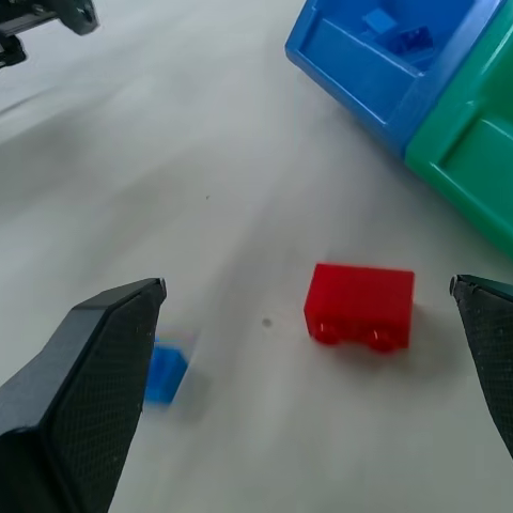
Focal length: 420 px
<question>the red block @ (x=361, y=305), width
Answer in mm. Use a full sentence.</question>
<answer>In reality, the red block @ (x=361, y=305) is 30 mm wide.</answer>
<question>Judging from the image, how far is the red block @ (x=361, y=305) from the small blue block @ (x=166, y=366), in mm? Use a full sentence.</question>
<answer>Taking depth into account, the red block @ (x=361, y=305) and the small blue block @ (x=166, y=366) are 64 mm apart.</answer>
